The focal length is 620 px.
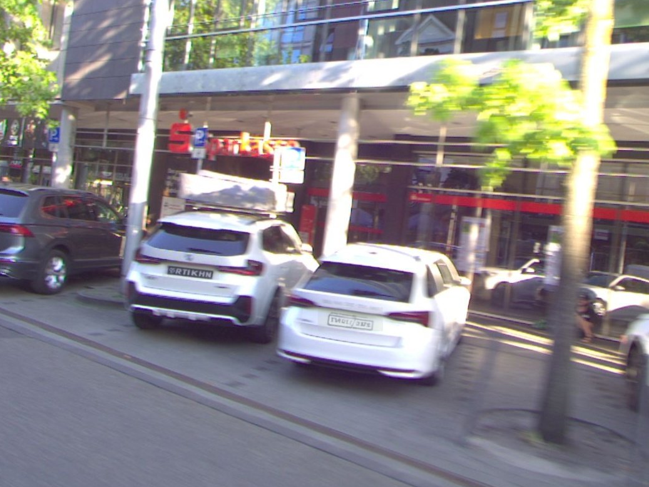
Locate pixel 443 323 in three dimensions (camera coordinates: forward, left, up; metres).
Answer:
(6.66, -1.31, -0.85)

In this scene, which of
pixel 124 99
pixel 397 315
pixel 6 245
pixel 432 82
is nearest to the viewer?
pixel 432 82

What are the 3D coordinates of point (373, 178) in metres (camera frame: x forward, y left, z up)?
(17.61, -1.42, 1.78)

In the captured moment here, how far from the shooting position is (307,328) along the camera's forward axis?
6462 millimetres

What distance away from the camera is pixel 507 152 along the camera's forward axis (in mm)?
5531

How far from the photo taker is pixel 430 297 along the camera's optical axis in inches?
263

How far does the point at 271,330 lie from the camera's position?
27.3 feet

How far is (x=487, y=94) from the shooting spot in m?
5.02

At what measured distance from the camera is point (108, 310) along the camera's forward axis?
9837 mm

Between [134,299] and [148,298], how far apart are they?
0.57 ft

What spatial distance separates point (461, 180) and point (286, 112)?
17.6 ft

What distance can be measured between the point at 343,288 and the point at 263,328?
2.11m

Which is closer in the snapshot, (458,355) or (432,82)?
(432,82)

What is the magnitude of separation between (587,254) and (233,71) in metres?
10.3

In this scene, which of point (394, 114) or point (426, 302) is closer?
point (426, 302)

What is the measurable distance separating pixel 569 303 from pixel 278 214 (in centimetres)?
545

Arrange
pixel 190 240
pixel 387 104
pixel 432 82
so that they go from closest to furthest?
pixel 432 82 < pixel 190 240 < pixel 387 104

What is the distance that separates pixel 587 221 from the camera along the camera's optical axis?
5245 mm

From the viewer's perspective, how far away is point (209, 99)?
15232mm

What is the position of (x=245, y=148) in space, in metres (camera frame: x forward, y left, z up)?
(14.14, 1.72, 2.04)

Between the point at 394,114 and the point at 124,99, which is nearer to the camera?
the point at 394,114

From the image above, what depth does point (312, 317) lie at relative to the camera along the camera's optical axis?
647 cm

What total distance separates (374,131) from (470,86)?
33.8 feet
